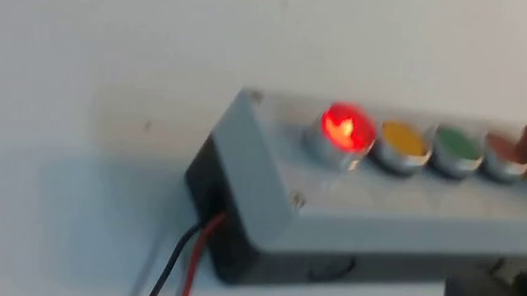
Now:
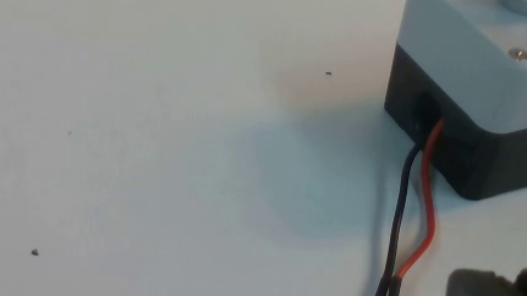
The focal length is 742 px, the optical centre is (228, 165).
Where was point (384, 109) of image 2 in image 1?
[184, 179]
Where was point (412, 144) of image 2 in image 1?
[196, 221]
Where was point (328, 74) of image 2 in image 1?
[147, 125]
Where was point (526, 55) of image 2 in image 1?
[303, 201]
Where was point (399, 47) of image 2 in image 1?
[211, 137]
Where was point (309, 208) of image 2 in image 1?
[85, 256]
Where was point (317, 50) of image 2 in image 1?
[148, 98]
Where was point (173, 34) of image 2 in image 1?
[19, 29]
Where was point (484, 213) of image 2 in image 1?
out of view
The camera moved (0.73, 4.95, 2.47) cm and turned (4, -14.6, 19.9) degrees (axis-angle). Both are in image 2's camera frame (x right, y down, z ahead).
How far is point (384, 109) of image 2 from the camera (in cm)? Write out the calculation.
In image 1: (184, 179)
Lens distortion: small
Without the rotation = (184, 179) rotated by (-4, 14.6, -19.9) degrees = (388, 212)
Shift in y = 212 - 109 = 103 px
Pixels from centre = 212 - 165 = 47 px
Depth = (focal length * move down - pixels from centre * move ahead) / shift = (742 * 4.95 - 47 * 2.47) / 103 = (3672.9 - 116.09) / 103 = 3556.81 / 103 = 34.5 cm
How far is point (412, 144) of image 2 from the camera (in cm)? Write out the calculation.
In image 1: (196, 221)
Lens distortion: small
Without the rotation = (196, 221) rotated by (-4, 14.6, -19.9) degrees = (415, 249)
Shift in y = 249 - 144 = 105 px
Pixels from centre = 249 - 165 = 84 px
Depth = (focal length * move down - pixels from centre * move ahead) / shift = (742 * 4.95 - 84 * 2.47) / 105 = (3672.9 - 207.48) / 105 = 3465.42 / 105 = 33.0 cm
